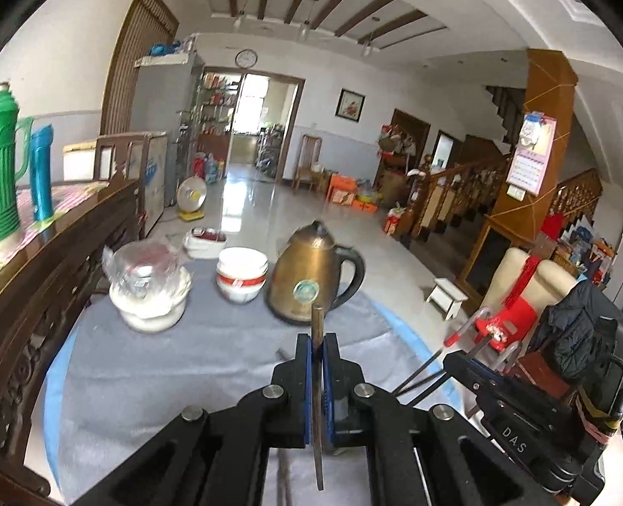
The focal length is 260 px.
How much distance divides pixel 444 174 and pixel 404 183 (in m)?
1.699

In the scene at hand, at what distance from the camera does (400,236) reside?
3332 millimetres

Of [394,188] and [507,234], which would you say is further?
[394,188]

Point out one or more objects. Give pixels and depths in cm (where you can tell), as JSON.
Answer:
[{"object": "bronze kettle", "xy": [309, 276], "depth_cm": 54.3}, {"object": "thin metal stick", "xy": [317, 390]}, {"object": "wrapped white bowl", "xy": [149, 287], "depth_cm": 39.9}, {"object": "grey tablecloth", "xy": [166, 377], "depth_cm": 36.9}]

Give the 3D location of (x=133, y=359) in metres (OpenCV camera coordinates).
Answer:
(-0.343, 0.195, 0.375)

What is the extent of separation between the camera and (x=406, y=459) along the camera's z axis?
0.145ft

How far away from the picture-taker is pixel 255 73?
139.87 inches

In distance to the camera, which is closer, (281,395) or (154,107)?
(281,395)

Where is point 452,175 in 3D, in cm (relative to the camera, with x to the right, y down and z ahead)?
(183.9, -105.7, 292.6)

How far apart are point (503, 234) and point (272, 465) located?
2.294m

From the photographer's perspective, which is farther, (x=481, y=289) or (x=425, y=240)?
(x=425, y=240)

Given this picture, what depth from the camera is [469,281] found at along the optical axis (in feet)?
7.009

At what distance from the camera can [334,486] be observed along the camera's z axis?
264mm

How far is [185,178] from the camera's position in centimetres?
316.4

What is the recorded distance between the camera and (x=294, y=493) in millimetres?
245

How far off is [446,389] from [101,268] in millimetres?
957

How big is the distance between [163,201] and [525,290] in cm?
330.9

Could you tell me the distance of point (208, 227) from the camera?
241.1cm
